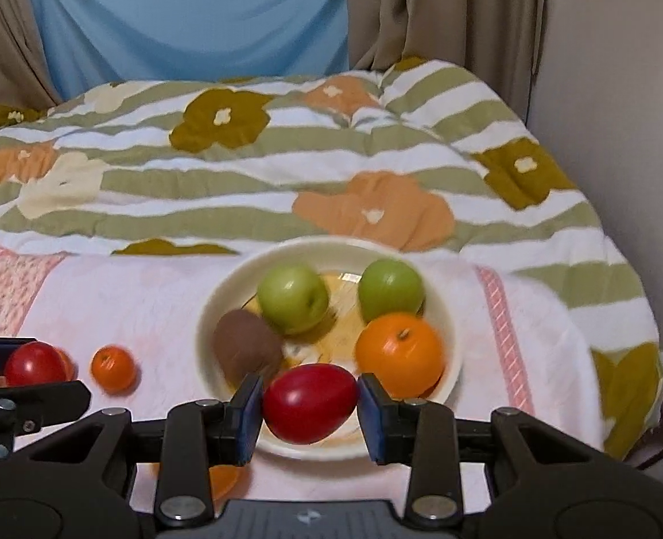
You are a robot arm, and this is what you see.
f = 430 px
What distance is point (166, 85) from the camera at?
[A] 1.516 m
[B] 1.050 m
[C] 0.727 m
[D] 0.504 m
B
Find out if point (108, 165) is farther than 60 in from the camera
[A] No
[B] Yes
A
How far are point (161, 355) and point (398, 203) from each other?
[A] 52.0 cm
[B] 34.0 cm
A
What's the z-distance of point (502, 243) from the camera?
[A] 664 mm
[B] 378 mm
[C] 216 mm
A
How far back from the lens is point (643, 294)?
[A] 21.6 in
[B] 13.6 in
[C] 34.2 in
A
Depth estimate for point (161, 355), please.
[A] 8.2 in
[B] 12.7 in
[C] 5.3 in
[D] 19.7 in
B
